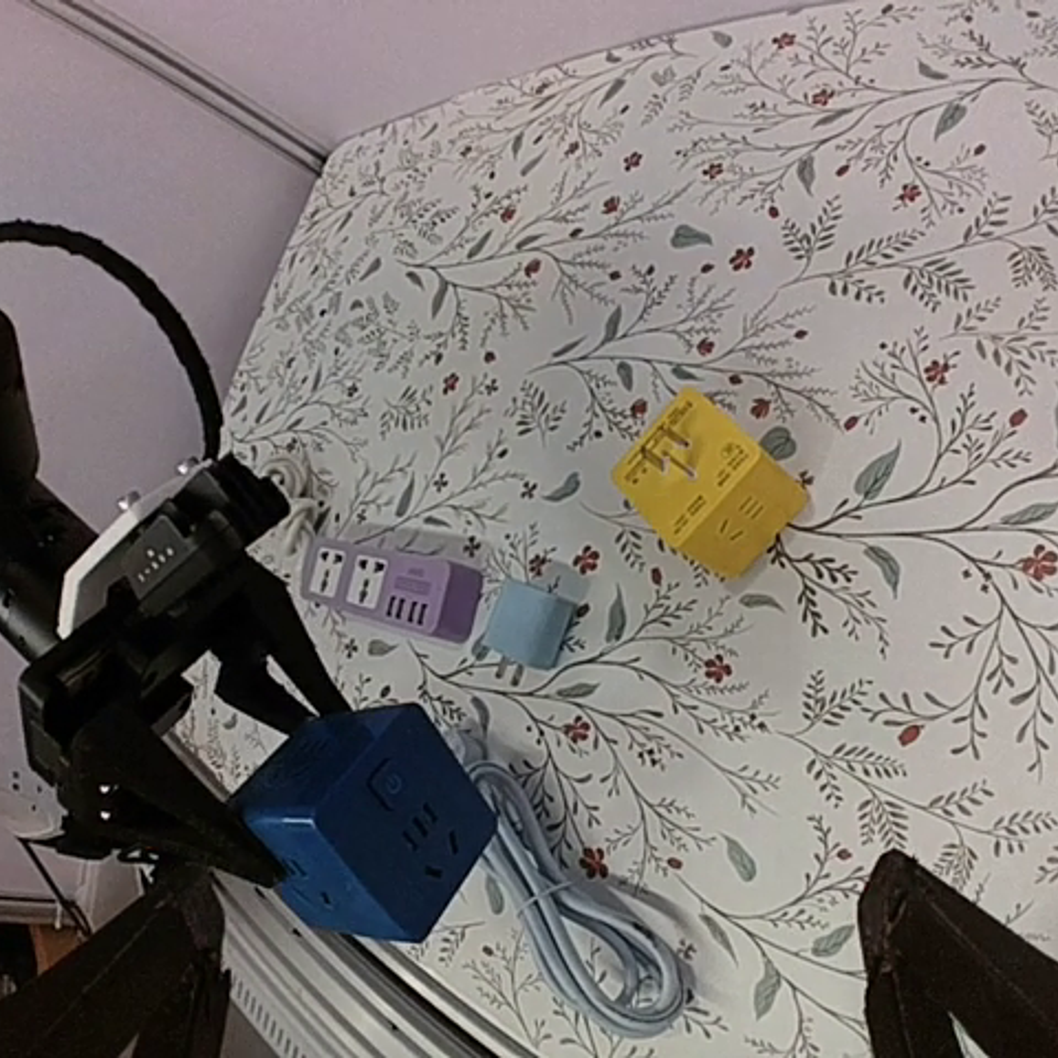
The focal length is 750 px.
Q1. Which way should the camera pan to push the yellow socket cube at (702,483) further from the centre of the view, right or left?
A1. left

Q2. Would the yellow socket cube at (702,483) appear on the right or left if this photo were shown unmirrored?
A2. right

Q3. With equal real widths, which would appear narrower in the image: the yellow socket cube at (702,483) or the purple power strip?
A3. the purple power strip

